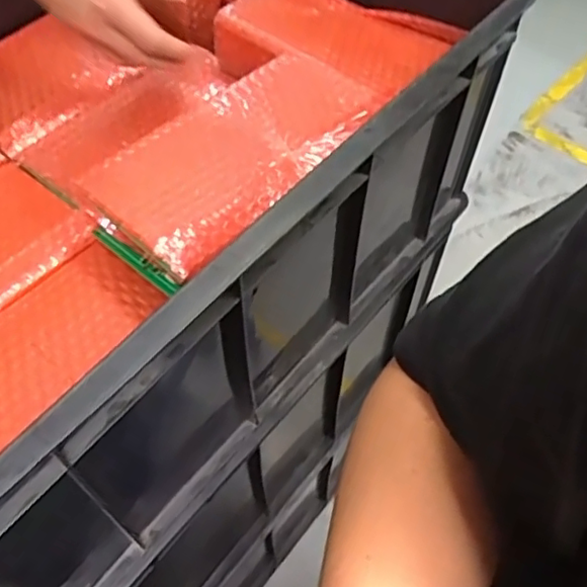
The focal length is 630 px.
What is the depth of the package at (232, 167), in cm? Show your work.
Edge pixels: (128, 233), (324, 63)
True size ≈ 17.2 cm
Apparent size = sqrt((324 - 128)^2 + (233 - 63)^2) = 259 px
Depth = focal length * true size / apparent size = 630 * 17.2 / 259 = 41.8 cm
